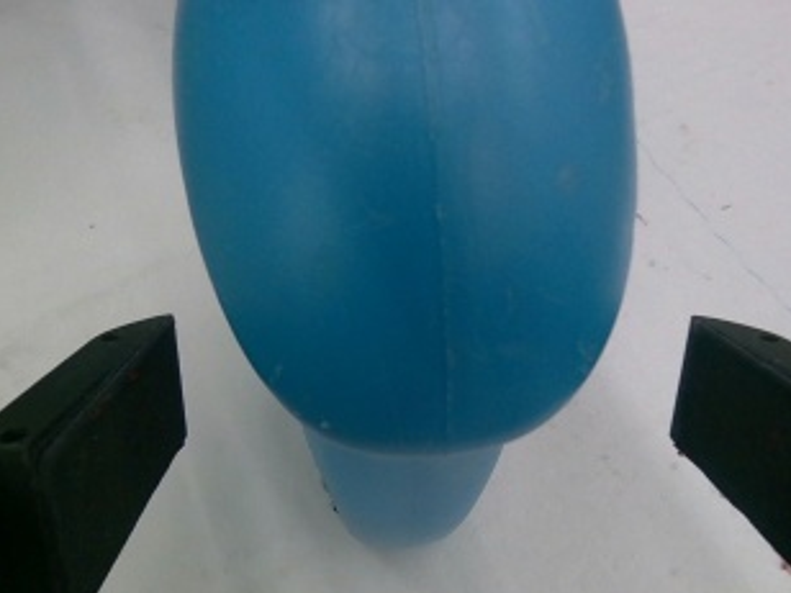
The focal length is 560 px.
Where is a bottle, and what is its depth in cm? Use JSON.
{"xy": [409, 219], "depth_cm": 4.9}
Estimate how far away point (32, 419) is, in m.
0.063
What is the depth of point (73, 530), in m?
0.063
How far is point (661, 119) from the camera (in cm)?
27.0
